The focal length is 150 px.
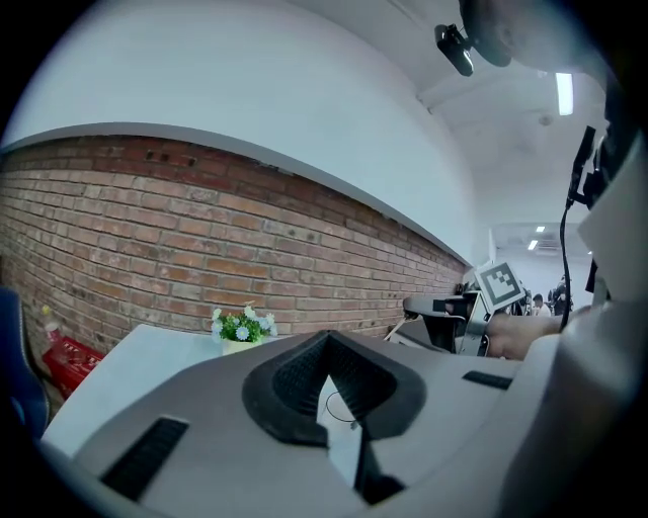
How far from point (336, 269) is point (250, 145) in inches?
23.29

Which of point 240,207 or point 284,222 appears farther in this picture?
point 284,222

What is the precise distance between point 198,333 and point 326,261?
593 mm

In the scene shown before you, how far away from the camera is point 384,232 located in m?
0.842

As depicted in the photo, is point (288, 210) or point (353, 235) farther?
point (353, 235)

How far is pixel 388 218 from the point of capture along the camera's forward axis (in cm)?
85.5

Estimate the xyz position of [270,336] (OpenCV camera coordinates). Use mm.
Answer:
(-215, 326, 571)

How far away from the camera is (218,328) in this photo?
1.125 feet

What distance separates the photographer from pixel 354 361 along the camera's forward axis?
3.02 inches

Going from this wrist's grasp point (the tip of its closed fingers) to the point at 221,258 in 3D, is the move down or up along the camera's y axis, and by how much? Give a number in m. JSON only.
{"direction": "up", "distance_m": 0.050}

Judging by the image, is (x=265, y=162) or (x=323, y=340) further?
(x=265, y=162)

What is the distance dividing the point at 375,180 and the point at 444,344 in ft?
2.091

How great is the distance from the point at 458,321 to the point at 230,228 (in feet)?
2.137

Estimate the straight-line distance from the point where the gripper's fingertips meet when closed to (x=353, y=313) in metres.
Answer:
0.719

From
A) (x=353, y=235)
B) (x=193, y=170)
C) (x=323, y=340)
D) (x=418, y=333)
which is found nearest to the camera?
(x=323, y=340)

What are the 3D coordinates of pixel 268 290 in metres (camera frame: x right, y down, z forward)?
(-0.209, 0.129, 0.565)

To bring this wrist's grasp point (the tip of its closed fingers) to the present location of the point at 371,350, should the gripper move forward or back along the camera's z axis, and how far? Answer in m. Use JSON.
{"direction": "back", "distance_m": 0.032}

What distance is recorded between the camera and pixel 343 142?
0.525 metres

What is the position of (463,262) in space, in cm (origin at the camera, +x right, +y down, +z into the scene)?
(175.9, 6.3, 152.2)

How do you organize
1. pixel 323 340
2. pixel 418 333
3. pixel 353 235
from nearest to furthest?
pixel 323 340 < pixel 353 235 < pixel 418 333

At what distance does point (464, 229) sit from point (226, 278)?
204.1 centimetres

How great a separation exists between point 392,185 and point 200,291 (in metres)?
0.925

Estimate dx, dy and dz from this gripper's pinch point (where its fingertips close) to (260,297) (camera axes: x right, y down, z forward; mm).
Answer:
(-247, 102, 442)

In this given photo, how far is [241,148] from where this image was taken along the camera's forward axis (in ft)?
1.315

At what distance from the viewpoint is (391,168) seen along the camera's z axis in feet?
2.164

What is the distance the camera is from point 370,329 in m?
0.840

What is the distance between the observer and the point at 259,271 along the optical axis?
1.794ft
